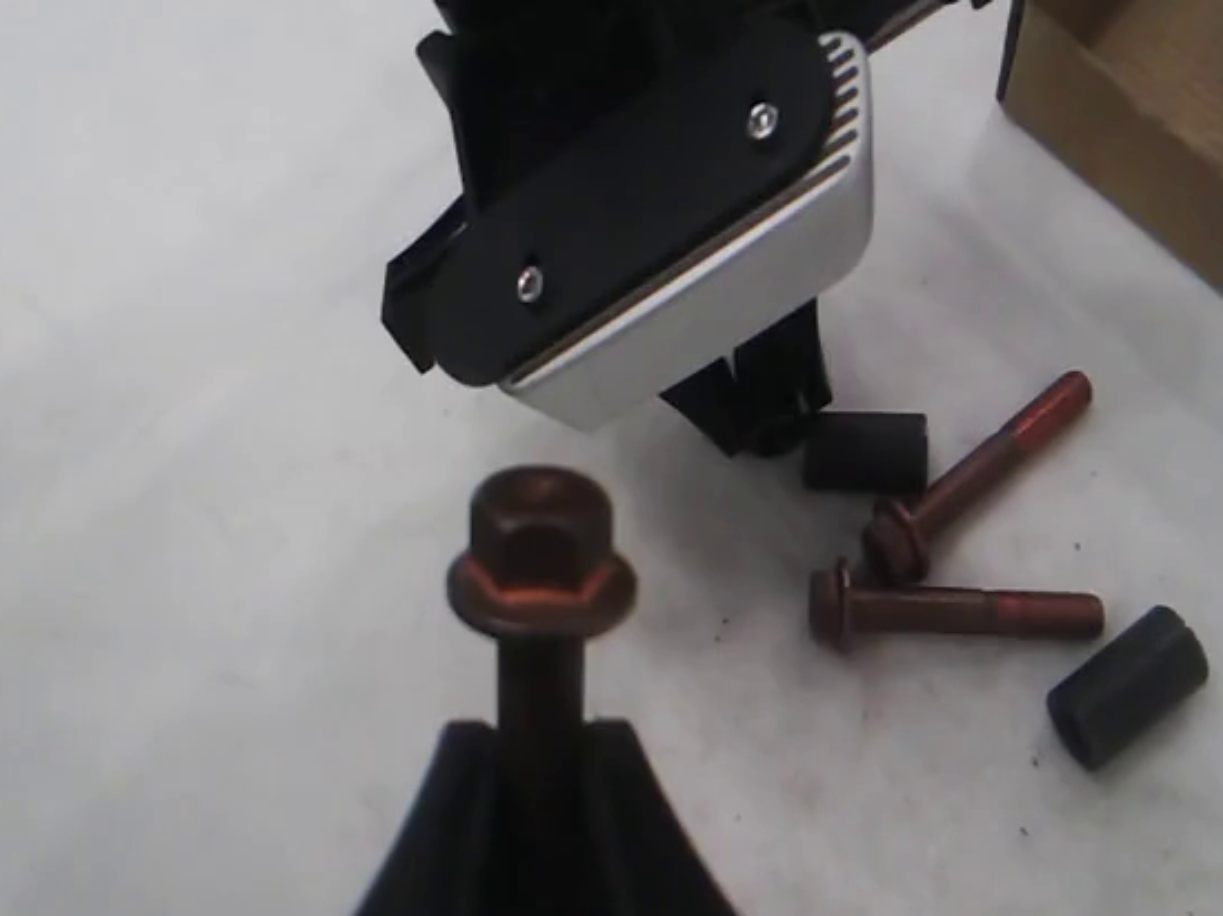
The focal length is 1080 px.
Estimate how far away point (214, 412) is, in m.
0.337
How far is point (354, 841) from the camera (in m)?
0.277
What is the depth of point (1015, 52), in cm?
30.5
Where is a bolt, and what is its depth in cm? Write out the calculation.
Pixel: (899, 536)
Edges: (871, 570), (1049, 387)
Size in pixels = √((1049 − 871)² + (570 − 387)²) = 255 px
Real size ≈ 6.7 cm
Distance = focal length × real size ÷ size in pixels = 1080 × 6.7 ÷ 255 = 28.4 cm
